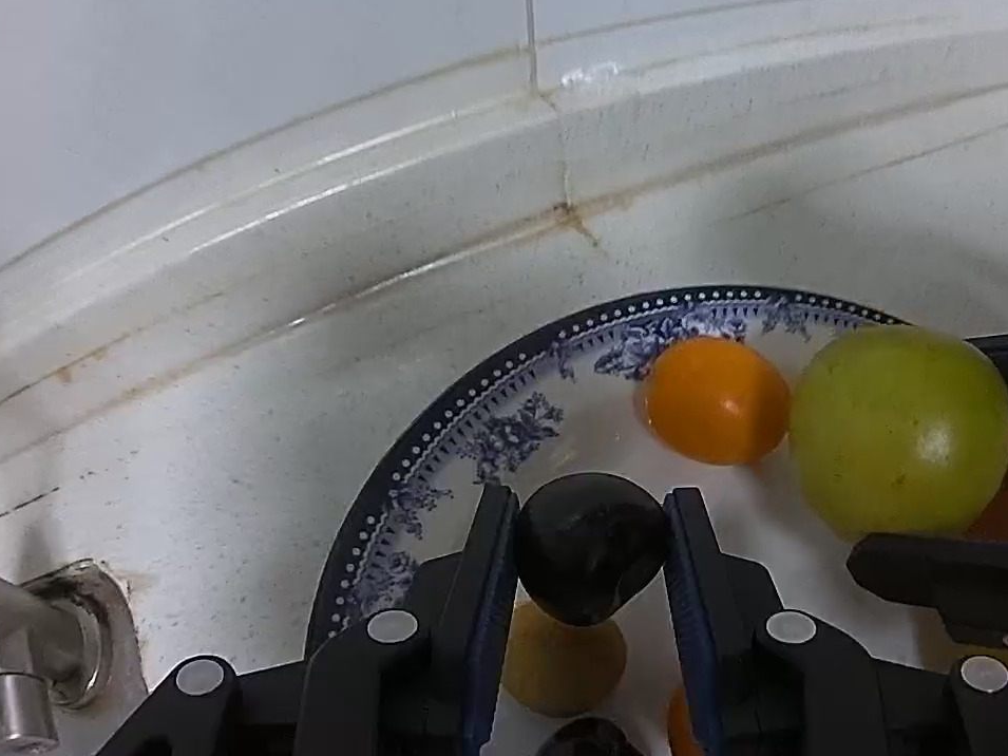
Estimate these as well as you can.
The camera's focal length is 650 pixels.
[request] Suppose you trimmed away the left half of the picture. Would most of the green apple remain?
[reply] Yes.
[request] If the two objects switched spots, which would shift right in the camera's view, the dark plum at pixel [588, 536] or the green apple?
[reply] The dark plum.
